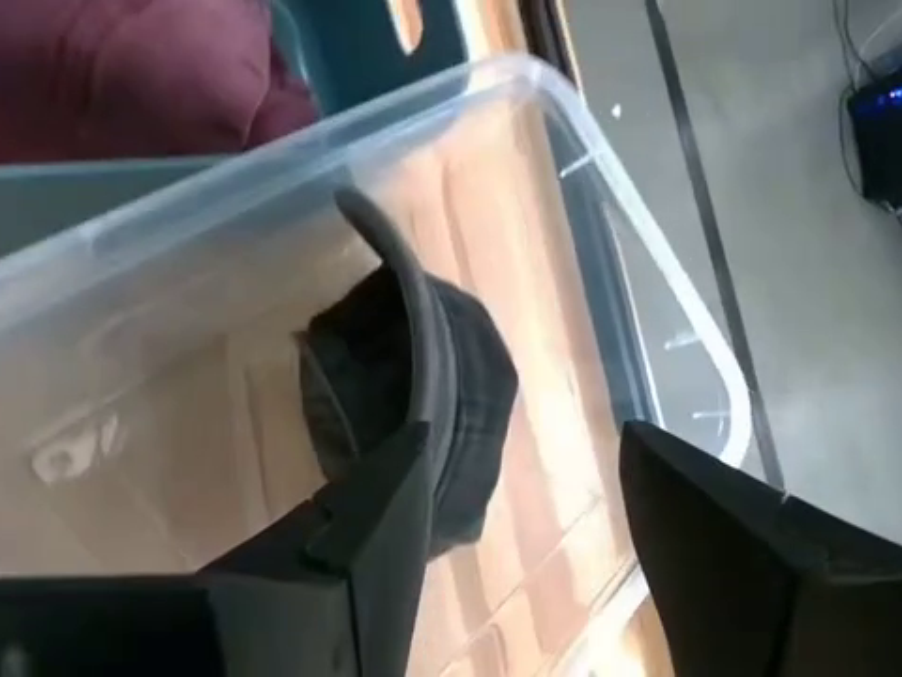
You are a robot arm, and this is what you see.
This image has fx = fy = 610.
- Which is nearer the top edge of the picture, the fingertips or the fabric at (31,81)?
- The fabric at (31,81)
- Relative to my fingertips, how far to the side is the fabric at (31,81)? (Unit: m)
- 0.154 m to the left
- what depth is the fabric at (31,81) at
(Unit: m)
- Around 0.193 m
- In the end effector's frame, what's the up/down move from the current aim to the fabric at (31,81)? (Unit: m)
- 0.065 m up
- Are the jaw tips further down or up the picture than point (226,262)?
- Down
